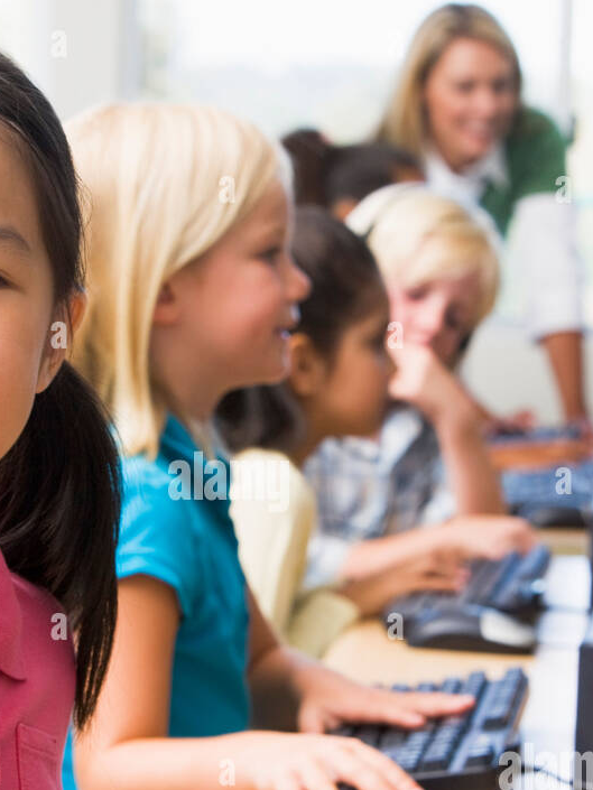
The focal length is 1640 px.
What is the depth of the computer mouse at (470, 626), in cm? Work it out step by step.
Opposite edges: (403, 623), (537, 633)
Real size: about 14.3 cm
Size in the image = sqrt((537 - 403)^2 + (633 - 623)^2) = 134 px
Distance = focal length * real size / size in the image = 1640 * 14.3 / 134 = 175.0 cm
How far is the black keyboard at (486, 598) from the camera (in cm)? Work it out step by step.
Opposite edges: (389, 608), (544, 608)
Real size: about 17.5 cm
Size in the image = 544 - 389 = 155 px
Distance = focal length * real size / size in the image = 1640 * 17.5 / 155 = 185.2 cm
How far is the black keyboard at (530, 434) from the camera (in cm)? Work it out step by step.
Opposite edges: (491, 434), (581, 433)
Real size: about 17.7 cm
Size in the image = sqrt((581 - 491)^2 + (434 - 433)^2) = 90 px
Distance = focal length * real size / size in the image = 1640 * 17.7 / 90 = 322.5 cm
